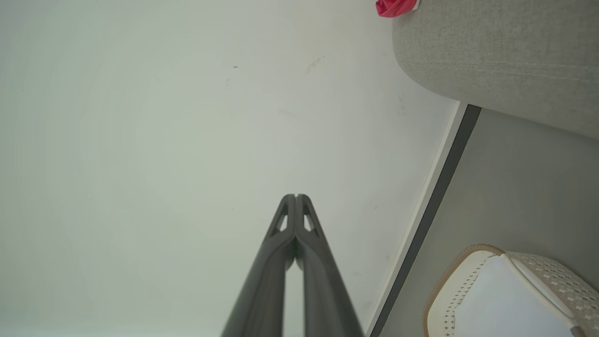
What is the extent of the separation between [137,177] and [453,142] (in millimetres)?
825

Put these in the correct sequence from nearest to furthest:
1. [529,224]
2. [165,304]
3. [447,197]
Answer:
1. [529,224]
2. [447,197]
3. [165,304]

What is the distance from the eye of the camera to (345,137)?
22.31 inches

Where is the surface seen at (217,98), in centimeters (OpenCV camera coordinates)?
(-17.5, -19.5, 50.8)

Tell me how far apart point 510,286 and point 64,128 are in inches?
38.27

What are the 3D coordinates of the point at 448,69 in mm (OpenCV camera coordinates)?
(173, -132, 249)

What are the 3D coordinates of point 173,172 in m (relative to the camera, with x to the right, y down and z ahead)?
(-0.313, -0.035, 0.580)

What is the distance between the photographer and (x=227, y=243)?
2.295ft

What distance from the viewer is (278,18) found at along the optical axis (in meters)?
0.446

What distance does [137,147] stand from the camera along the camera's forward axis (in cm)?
54.3

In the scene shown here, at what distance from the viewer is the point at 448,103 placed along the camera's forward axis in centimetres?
54.3

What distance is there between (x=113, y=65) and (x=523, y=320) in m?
0.910

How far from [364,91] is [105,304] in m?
1.081

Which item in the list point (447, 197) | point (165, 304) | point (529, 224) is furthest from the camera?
point (165, 304)

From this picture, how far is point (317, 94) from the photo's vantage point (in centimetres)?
51.6

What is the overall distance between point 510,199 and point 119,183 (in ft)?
3.053

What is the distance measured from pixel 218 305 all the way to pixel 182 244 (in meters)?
0.302

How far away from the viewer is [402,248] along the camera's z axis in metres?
0.741

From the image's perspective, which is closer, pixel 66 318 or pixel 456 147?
pixel 456 147

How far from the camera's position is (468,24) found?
0.194 m

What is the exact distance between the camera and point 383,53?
1.591 feet

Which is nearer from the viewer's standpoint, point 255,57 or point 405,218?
point 255,57

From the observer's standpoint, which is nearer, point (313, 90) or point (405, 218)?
point (313, 90)
